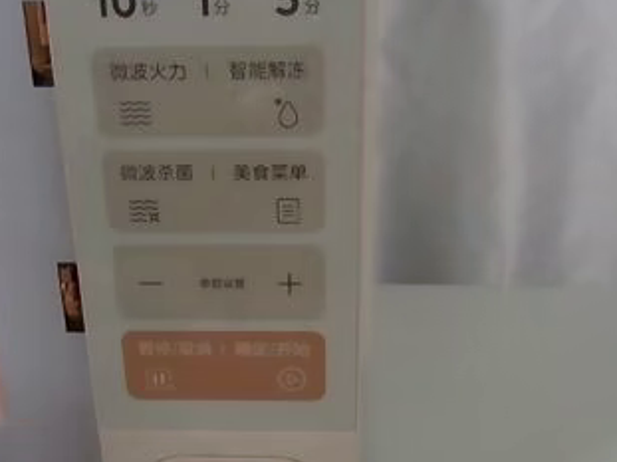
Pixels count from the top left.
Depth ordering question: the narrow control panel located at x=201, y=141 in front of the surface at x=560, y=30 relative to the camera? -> Yes.
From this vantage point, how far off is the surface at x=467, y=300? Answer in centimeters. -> Approximately 46.7 cm.
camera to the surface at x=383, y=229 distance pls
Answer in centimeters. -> Estimated at 57.8 cm.
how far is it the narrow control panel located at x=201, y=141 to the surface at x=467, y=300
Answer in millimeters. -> About 297 mm apart.
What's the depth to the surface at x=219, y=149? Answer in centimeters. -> The depth is 20.4 cm.
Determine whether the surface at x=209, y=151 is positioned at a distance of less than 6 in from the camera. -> No.
